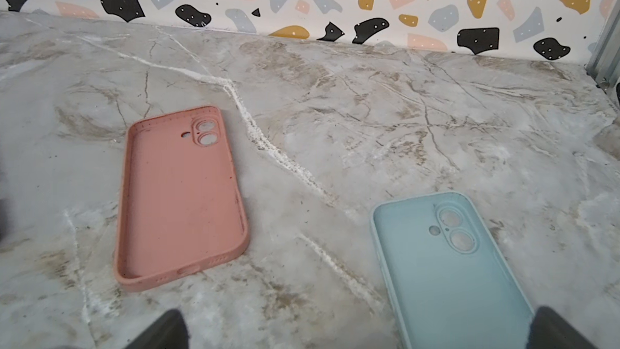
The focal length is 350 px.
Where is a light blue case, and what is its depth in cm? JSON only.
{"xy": [458, 301], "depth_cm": 19.5}
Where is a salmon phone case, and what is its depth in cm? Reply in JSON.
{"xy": [181, 215], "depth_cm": 23.1}
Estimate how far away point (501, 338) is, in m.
0.18
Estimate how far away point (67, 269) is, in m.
0.20
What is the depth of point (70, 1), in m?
0.49
